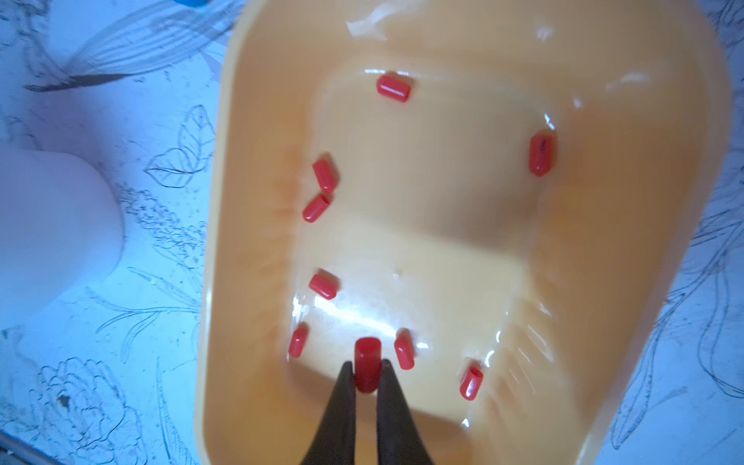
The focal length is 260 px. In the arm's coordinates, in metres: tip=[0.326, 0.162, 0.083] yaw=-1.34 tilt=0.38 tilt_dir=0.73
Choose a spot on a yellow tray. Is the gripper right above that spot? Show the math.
Yellow tray: at (523, 270)
Going straight down, the gripper lands at: (388, 297)
Offset right in the image ≈ 0.076 m
Offset up in the image ≈ 0.022 m
Image right, in the arm's axes = (cos(yaw), sin(yaw)) = (cos(-1.34), sin(-1.34)) = (0.229, -0.973)
Image up, in the arm's axes = (-sin(yaw), cos(yaw)) = (0.973, 0.229)
Move = offset right × image right + offset up × image up = 0.076 × (0.229, -0.973) + 0.022 × (0.973, 0.229) = (0.039, -0.069) m
New position = tip + move = (0.326, 0.162) + (0.039, -0.069) = (0.365, 0.093) m
Distance to move = √(0.039² + (-0.069)²) = 0.079 m
Lined up (within 0.02 m)? 0.079 ≥ 0.02, so no
